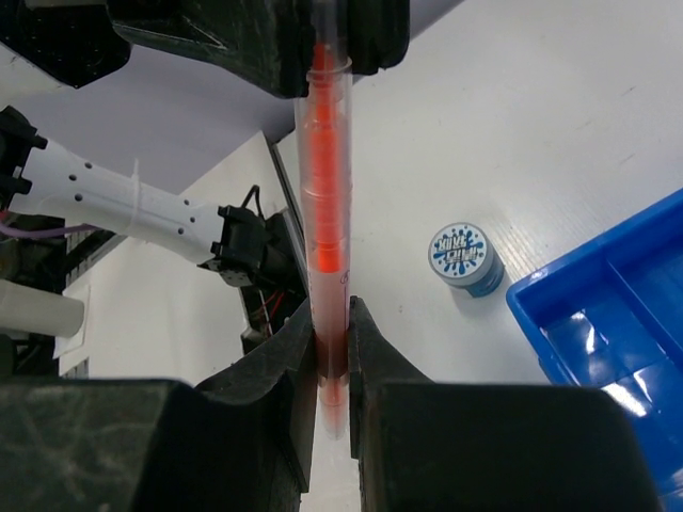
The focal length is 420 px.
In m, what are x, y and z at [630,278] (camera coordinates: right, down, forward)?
(0.268, 0.025, 0.398)

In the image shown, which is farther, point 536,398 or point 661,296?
point 661,296

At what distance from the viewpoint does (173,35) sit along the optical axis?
0.089m

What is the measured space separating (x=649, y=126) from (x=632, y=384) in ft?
0.889

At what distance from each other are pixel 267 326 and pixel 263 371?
533mm

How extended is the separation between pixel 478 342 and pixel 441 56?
428mm

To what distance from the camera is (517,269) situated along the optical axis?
45.8 cm

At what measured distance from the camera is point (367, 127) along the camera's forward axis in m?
0.646

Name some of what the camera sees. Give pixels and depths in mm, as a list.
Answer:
- orange pen (326, 192): 82 mm

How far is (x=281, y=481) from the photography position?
7.3cm

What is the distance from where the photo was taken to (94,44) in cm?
20.3

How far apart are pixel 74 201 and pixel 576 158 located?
525 millimetres

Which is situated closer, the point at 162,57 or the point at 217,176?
the point at 162,57

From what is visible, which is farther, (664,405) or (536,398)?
(664,405)

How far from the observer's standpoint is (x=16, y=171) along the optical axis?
0.368m

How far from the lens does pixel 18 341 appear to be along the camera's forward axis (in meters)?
1.944

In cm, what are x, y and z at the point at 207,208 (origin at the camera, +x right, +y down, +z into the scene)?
(-16.7, -5.2, 48.6)

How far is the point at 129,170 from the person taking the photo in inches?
29.30
